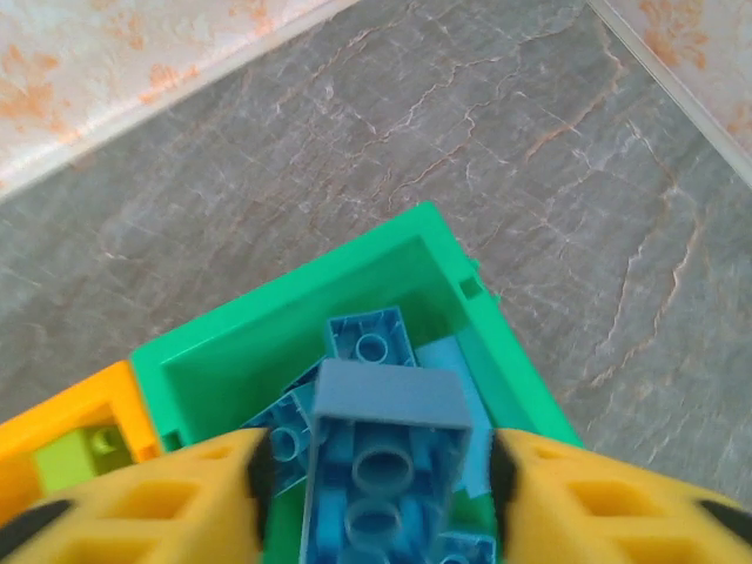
<question>If you cropped inward from the right edge of this photo, which would be cut off first, the lime green lego at (87,452) or the glinting blue lego at (367,337)?</question>
<answer>The glinting blue lego.</answer>
<question>Which side of the lime green lego at (87,452) is its far side from the gripper, right or left, as the camera sees it?</question>
<answer>Left.</answer>
